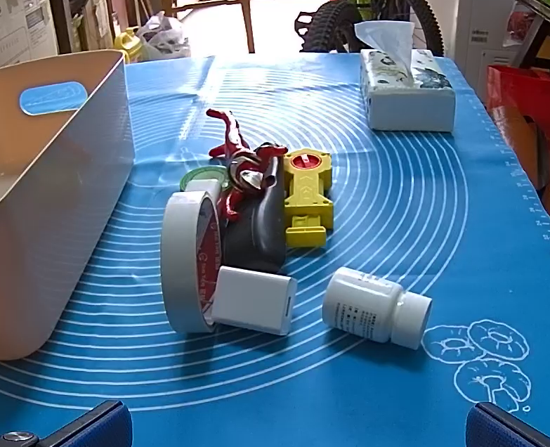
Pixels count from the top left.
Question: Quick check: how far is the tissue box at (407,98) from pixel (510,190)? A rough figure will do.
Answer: 14 centimeters

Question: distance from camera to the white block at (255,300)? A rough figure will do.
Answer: 31 centimeters

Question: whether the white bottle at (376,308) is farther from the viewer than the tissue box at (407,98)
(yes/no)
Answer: no

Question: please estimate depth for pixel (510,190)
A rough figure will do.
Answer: 44 centimeters

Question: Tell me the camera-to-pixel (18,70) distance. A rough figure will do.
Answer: 48 centimeters

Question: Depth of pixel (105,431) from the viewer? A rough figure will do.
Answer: 11 centimeters

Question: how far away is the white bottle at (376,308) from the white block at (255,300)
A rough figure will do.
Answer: 7 centimeters

